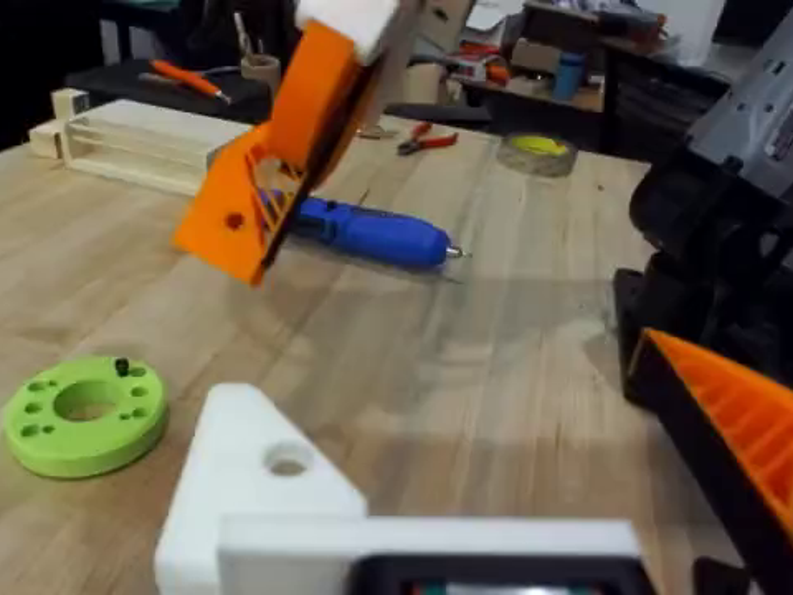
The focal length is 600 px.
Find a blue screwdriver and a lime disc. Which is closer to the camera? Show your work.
Blue screwdriver: pixel (375, 232), depth: about 54.7 cm
Lime disc: pixel (86, 412), depth: about 37.1 cm
Comparison: 37.1 < 54.7
Closer: lime disc
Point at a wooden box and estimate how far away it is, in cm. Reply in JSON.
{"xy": [144, 141], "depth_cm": 66.4}
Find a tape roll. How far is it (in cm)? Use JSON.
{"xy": [541, 152], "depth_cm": 81.0}
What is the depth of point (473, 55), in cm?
197.8
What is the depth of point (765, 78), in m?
0.374
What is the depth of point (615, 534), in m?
0.104
